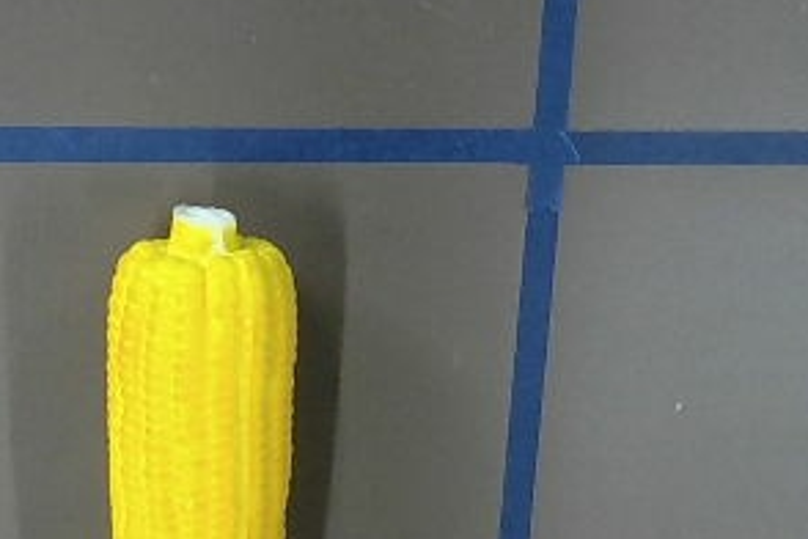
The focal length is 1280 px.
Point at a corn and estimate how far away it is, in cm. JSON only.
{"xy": [202, 306], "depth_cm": 32.5}
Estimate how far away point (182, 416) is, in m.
0.330
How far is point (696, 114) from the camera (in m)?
0.370
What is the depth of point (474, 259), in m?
0.374
